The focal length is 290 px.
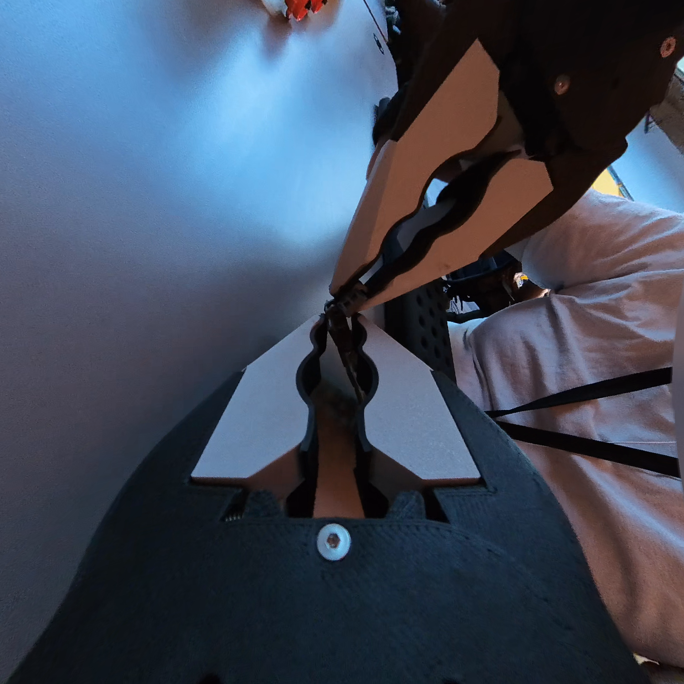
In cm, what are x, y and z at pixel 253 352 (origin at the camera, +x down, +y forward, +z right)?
(0.5, 13.5, -4.2)

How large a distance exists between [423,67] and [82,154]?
0.124 metres

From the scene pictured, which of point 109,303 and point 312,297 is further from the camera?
point 312,297

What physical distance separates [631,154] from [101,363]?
671.4 cm

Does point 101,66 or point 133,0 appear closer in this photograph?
point 101,66

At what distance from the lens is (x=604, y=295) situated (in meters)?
0.316

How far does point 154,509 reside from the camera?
0.059 meters

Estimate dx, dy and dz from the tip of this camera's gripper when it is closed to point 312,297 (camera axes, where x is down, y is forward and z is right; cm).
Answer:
(-1.3, 2.7, -1.8)

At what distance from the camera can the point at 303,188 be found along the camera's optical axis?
8.14 inches

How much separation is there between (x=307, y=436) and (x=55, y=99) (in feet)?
0.478

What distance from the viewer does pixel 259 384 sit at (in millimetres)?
90

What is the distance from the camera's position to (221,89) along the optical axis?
168 millimetres

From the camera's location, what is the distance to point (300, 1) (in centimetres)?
24.4

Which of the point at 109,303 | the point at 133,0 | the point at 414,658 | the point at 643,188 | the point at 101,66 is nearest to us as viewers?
the point at 414,658

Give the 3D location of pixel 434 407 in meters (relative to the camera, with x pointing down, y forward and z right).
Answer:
(0.019, 0.082, 0.026)

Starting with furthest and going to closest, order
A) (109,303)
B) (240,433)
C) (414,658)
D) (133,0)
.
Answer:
(133,0), (109,303), (240,433), (414,658)

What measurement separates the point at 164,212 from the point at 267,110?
0.440 ft

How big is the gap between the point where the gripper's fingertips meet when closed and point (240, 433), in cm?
9.1

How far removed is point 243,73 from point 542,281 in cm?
39.6

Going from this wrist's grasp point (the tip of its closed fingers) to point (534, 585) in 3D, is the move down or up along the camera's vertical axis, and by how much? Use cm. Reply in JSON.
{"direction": "down", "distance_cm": 5.3}

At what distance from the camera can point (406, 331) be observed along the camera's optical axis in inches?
9.17

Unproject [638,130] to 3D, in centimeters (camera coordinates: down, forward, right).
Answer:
(-322.4, 436.9, 451.0)

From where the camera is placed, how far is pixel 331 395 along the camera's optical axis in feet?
0.549

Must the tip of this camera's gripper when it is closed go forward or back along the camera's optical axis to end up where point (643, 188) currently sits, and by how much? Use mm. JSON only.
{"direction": "forward", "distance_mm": 3943}

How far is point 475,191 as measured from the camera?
12.5 centimetres

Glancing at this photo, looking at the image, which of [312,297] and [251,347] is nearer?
[251,347]

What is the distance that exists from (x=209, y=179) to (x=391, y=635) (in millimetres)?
176
